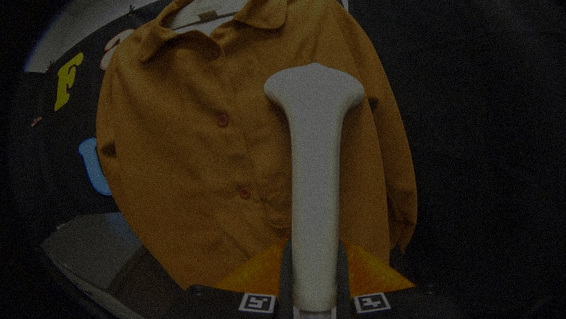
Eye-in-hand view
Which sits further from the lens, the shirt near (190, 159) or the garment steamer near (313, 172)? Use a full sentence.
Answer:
Of the pair the garment steamer near (313, 172) and the shirt near (190, 159), the one farther out is the shirt.
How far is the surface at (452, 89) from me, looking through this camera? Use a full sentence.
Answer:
From the viewpoint of this photo, the surface at (452, 89) is 40.9 cm away.
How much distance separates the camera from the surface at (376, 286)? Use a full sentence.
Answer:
By my estimate, the surface at (376, 286) is 7.5 cm from the camera.
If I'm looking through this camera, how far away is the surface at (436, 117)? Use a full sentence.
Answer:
In camera coordinates, the surface at (436, 117) has a depth of 49.7 cm.
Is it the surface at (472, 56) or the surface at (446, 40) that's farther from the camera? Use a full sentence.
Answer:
Seen from the camera, of the surface at (472, 56) and the surface at (446, 40) the further one is the surface at (446, 40).
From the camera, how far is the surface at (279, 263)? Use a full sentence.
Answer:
In this image, the depth of the surface at (279, 263) is roughly 10.9 cm.
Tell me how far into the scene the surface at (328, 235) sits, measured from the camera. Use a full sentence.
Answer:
The image puts the surface at (328, 235) at a depth of 11.8 cm.
